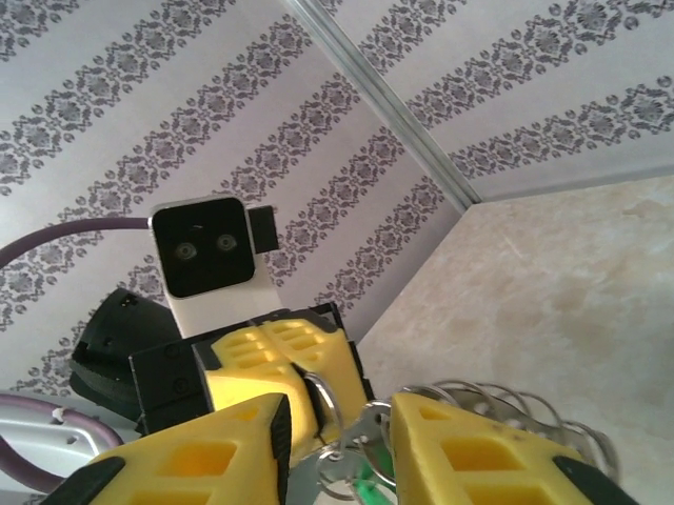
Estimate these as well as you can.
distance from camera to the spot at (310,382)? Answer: 120 mm
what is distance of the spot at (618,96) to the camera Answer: 501 mm
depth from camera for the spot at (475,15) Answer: 555 mm
